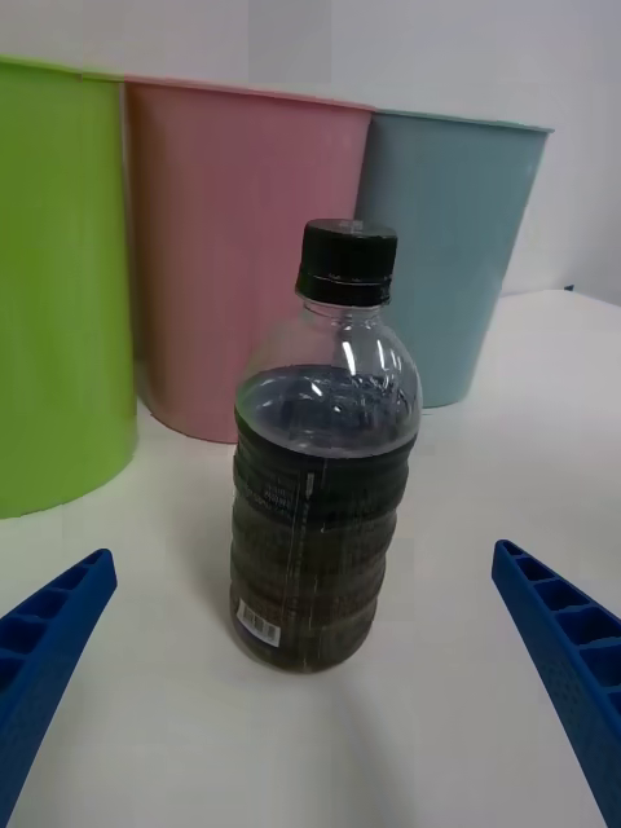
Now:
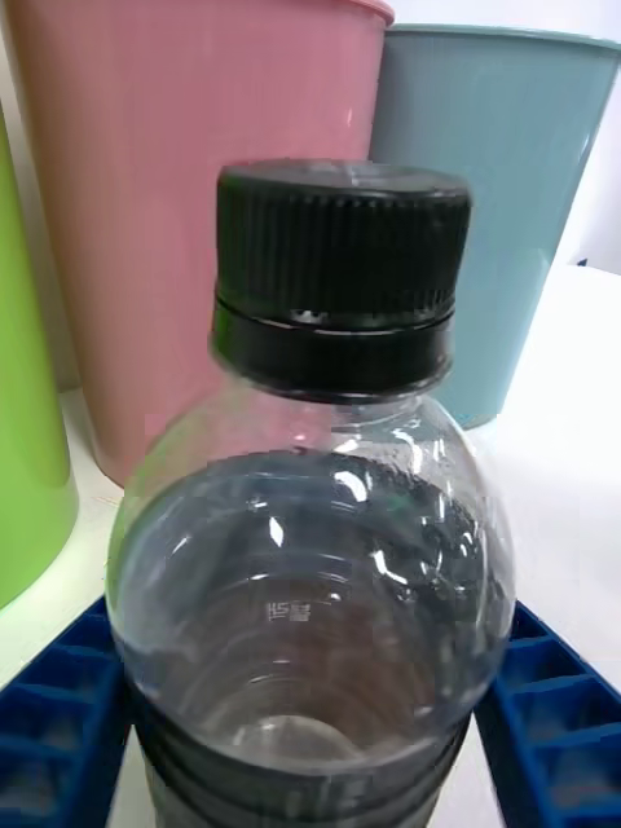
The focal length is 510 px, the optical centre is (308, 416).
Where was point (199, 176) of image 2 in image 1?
[244, 210]
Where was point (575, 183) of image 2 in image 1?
[517, 222]
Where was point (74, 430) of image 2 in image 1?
[133, 390]
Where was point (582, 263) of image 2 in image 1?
[569, 288]
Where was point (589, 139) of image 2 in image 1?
[526, 193]
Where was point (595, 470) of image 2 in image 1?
[532, 442]
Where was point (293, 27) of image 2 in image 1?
[308, 124]
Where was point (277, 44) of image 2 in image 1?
[298, 133]
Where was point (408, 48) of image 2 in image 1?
[391, 126]
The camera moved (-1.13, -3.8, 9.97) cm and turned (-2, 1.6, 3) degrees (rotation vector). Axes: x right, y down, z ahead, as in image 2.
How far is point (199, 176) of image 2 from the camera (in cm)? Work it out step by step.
Same point in image 1: (244, 210)
Lens distortion: small
With the camera's turn undone = (244, 210) rotated by (2, -1.6, -3) degrees = (217, 192)
Shift in x = 217 - 199 = 18 px
Pixels from centre = 217 - 308 = -91 px
Depth = (focal length * move right - pixels from centre * move ahead) / shift = (510 * (-1.13) - (-91) * 9.97) / 18 = (-576.3 - (-907.27)) / 18 = 330.97 / 18 = 18.4 cm
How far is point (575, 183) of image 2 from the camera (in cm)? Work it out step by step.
Same point in image 1: (517, 222)
Lens distortion: small
With the camera's turn undone = (517, 222) rotated by (2, -1.6, -3) degrees = (493, 193)
Shift in x = 493 - 575 = -82 px
Pixels from centre = 493 - 308 = 185 px
Depth = (focal length * move right - pixels from centre * move ahead) / shift = (510 * (-1.13) - 185 * 9.97) / (-82) = (-576.3 - 1844.45) / (-82) = -2420.75 / (-82) = 29.5 cm
